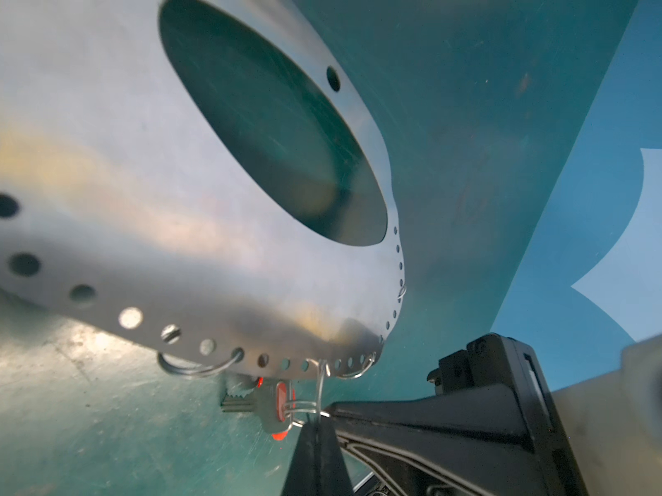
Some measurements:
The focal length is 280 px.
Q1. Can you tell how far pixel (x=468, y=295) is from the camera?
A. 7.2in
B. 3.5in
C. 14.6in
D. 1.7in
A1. C

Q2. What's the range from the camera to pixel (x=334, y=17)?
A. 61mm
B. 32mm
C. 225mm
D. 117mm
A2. D

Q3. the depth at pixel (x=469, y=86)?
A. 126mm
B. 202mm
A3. B

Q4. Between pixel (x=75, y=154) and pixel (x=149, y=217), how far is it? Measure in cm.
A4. 1.8cm

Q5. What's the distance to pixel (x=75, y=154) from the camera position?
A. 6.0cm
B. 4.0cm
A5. A

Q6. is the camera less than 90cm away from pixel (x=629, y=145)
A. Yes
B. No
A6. A

